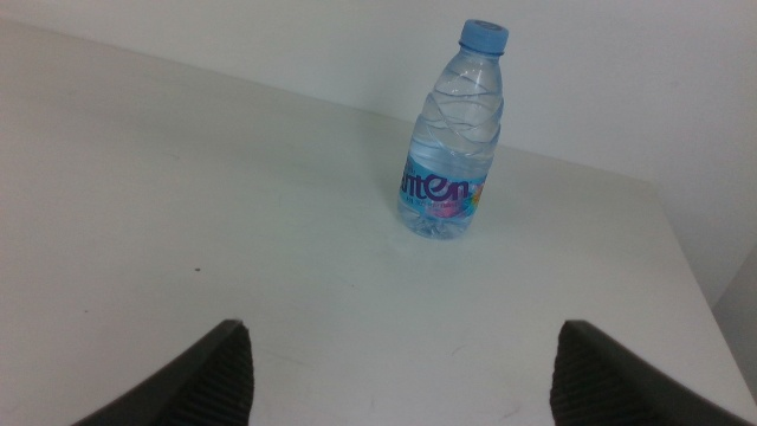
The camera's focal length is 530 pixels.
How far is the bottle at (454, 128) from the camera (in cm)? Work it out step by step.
True size ≈ 6.0 cm
Edge pixels: (418, 118), (496, 140)
Size in pixels = √((496 - 418)² + (140 - 118)²) = 81 px
Depth = focal length · true size / size in pixels = 530 · 6.0 / 81 = 39.3 cm
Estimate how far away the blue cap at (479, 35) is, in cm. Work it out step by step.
True size ≈ 3.0 cm
Edge pixels: (462, 30), (505, 43)
Size in pixels = √((505 - 462)² + (43 - 30)²) = 45 px
Depth = focal length · true size / size in pixels = 530 · 3.0 / 45 = 35.3 cm
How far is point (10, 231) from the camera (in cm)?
35.0
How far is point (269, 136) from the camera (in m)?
0.53
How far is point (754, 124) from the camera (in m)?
0.56
